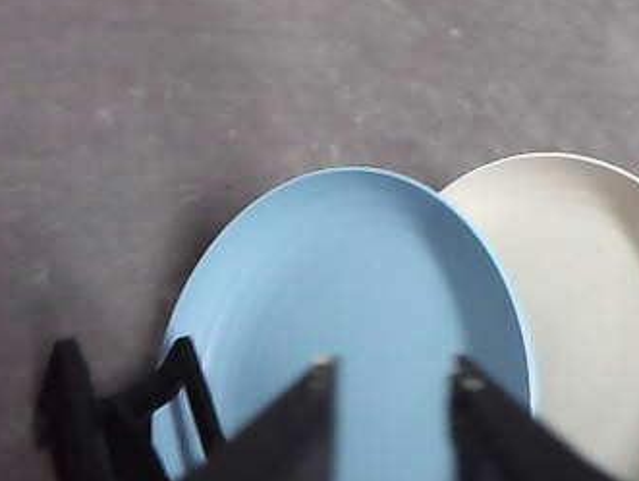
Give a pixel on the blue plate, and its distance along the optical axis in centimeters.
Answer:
[340,342], 41.0 centimeters

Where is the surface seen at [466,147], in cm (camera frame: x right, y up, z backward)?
(11.2, 7.1, -66.4)

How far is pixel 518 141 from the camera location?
688mm

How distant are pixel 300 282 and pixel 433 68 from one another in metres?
0.345

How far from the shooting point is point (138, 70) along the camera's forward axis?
0.600 meters

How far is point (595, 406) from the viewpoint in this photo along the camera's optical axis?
422mm

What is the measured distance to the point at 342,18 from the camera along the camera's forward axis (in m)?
0.712

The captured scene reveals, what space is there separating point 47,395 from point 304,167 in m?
0.249

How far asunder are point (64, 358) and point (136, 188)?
0.179m

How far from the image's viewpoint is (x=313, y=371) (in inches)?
5.19

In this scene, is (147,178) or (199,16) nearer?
(147,178)

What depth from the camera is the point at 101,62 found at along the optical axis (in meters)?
0.592

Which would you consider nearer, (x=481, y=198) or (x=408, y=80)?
(x=481, y=198)

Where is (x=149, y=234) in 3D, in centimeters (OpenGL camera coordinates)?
(-9.9, 0.4, -52.3)

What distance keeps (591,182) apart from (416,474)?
17.0 centimetres

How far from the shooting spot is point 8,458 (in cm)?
42.3

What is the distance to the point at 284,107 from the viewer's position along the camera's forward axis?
62.8 centimetres

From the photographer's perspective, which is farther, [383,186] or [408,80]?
[408,80]
